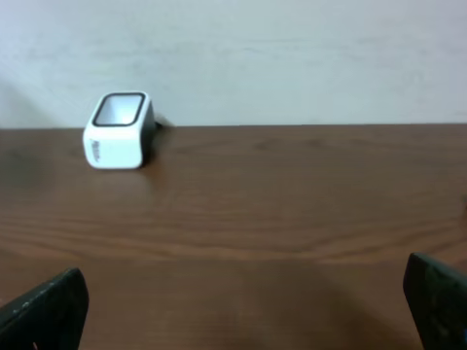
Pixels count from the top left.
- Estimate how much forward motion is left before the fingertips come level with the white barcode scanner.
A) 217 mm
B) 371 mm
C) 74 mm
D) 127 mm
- B
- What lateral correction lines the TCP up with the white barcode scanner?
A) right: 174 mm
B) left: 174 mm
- B
